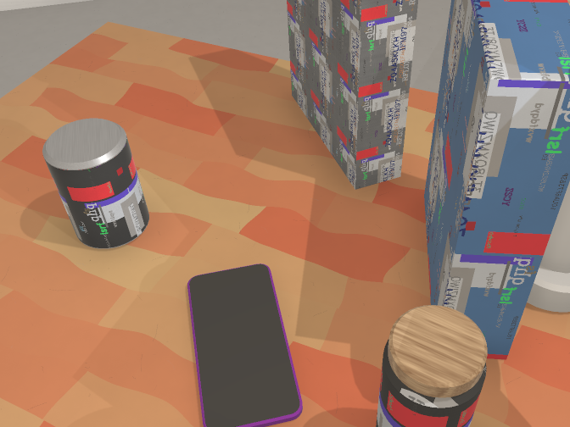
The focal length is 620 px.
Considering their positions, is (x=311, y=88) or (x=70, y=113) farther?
(x=70, y=113)

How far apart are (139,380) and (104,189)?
0.17 metres

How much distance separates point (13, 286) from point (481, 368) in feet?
1.45

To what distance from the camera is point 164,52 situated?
0.90 meters

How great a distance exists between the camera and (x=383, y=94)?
1.944ft

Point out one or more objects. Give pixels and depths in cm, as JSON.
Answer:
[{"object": "box", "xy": [503, 153], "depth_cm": 36.1}, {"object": "phone", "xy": [242, 350], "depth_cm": 52.1}, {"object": "can", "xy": [97, 182], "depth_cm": 56.2}, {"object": "jar", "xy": [432, 369], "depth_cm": 34.5}]

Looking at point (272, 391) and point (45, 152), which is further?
point (45, 152)

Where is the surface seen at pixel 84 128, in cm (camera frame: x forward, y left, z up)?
(58.4, 18.5, 7.9)

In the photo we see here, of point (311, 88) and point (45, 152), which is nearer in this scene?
point (45, 152)

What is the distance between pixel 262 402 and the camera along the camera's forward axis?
485mm

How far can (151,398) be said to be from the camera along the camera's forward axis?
503mm

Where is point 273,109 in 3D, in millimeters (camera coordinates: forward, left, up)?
(782, 14, 131)

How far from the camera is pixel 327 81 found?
2.148ft

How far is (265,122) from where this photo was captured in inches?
30.07

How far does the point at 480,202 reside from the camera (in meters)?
0.39

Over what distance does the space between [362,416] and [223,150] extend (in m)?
0.36

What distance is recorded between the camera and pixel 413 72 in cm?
252.7

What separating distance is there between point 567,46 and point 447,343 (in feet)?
0.60
